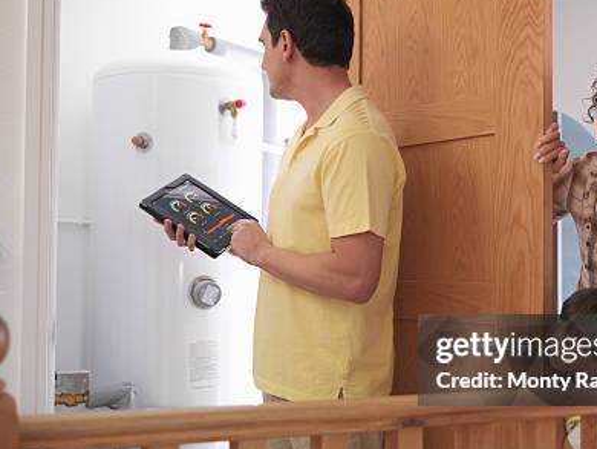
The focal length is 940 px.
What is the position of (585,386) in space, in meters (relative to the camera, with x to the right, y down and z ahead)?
(0.47, 0.27, 1.53)

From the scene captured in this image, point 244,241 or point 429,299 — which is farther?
point 429,299

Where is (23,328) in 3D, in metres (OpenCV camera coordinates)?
(-0.74, 0.28, 2.58)

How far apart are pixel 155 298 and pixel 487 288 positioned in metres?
1.55

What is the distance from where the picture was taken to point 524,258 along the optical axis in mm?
1934

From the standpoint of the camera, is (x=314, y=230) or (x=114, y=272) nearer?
(x=314, y=230)

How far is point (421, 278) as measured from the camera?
7.34ft

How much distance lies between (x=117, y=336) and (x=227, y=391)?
0.44 metres

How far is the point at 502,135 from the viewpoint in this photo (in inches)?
78.9

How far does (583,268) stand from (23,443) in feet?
4.13

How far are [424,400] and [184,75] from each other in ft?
7.01

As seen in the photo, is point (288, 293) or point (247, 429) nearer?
point (247, 429)

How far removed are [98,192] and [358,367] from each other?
6.09ft

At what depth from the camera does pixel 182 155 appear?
3.28 meters

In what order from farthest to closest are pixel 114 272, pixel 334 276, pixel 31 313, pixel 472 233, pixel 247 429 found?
pixel 114 272
pixel 31 313
pixel 472 233
pixel 334 276
pixel 247 429

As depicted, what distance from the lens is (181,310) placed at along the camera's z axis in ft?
10.8

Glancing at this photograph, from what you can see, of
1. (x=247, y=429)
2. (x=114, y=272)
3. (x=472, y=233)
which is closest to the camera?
(x=247, y=429)

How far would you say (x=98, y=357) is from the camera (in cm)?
341

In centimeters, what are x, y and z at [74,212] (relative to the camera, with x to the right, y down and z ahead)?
(-88, -5, 376)

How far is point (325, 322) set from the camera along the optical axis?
1836 mm

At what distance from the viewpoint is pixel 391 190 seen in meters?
1.81

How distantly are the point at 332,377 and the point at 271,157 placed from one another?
2.38 m

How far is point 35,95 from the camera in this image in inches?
103
